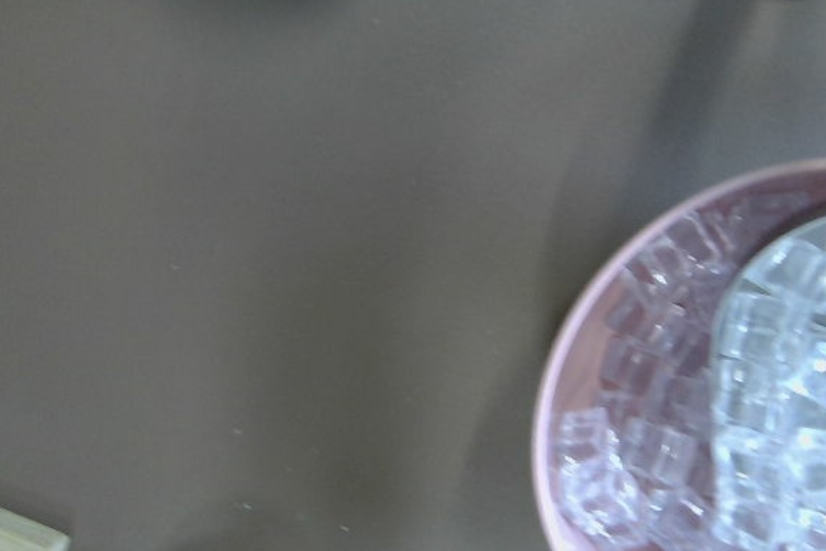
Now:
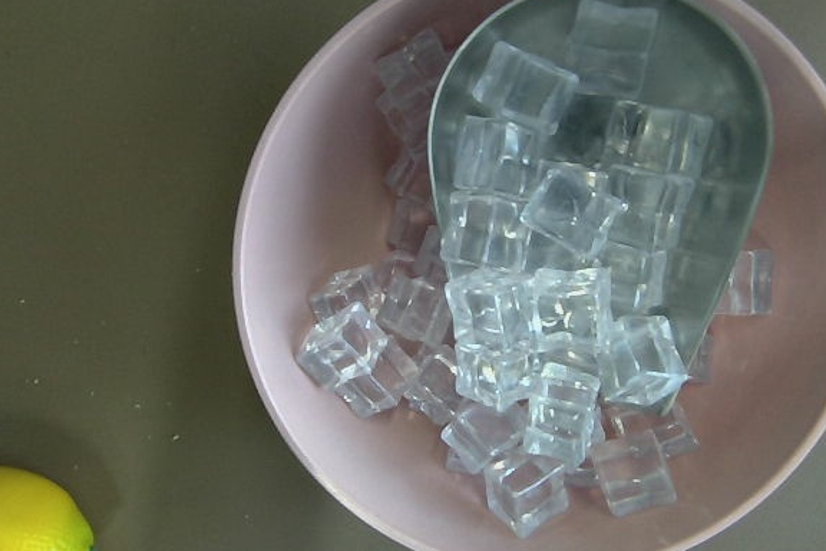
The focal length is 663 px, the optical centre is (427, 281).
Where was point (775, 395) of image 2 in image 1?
out of view
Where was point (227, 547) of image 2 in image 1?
out of view
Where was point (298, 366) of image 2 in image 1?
[564, 514]
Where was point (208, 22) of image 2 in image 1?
[425, 173]
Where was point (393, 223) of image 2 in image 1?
[608, 360]
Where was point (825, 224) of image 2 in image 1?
out of view
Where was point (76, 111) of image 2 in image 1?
[297, 254]
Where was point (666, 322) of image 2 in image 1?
out of view
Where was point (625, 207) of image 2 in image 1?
out of view
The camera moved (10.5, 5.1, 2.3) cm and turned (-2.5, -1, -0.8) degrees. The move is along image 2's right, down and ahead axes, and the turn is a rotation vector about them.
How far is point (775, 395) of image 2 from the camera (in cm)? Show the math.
In image 1: out of view, so can't triangulate
Estimated depth ≈ 23.5 cm
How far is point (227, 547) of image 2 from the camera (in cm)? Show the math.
In image 1: out of view, so can't triangulate
Estimated depth ≈ 33.6 cm
